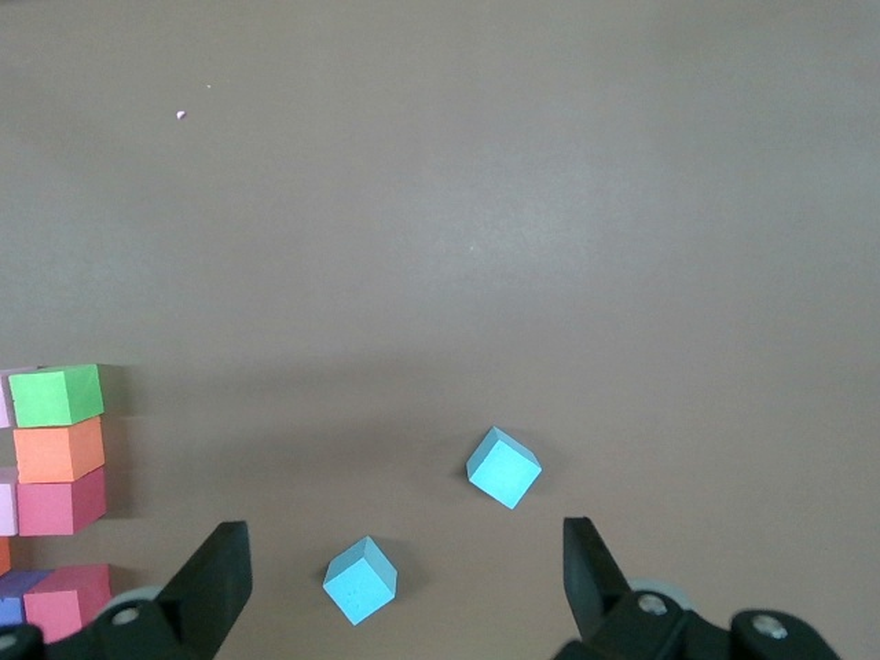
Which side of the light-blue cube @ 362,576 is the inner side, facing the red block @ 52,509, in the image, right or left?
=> left
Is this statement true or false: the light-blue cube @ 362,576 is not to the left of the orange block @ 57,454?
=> true
